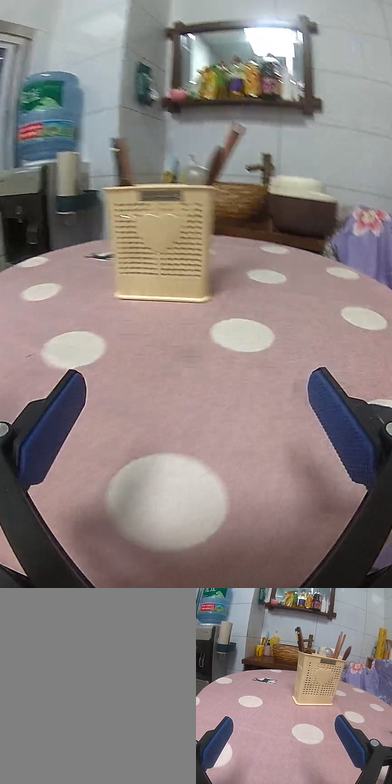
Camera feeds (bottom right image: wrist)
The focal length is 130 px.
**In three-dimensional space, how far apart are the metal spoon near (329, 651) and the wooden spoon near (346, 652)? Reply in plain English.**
The metal spoon near (329, 651) and the wooden spoon near (346, 652) are 2.8 inches apart.

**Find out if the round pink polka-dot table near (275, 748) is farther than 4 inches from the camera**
yes

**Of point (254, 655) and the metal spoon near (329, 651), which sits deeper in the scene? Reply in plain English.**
Comparing how far point (254, 655) and the metal spoon near (329, 651) are from the camera, the farther is point (254, 655).

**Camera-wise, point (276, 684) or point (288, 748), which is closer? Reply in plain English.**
Depth-wise, of point (276, 684) and point (288, 748), the nearer is point (288, 748).

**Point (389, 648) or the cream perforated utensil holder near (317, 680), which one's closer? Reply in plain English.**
Between the cream perforated utensil holder near (317, 680) and point (389, 648), the one closer to the camera is the cream perforated utensil holder near (317, 680).

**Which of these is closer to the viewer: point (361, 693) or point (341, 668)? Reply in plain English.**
The nearer to the camera, of point (361, 693) and point (341, 668), is point (341, 668).

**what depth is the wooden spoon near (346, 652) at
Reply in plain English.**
In this image, the depth of the wooden spoon near (346, 652) is roughly 14.7 inches.

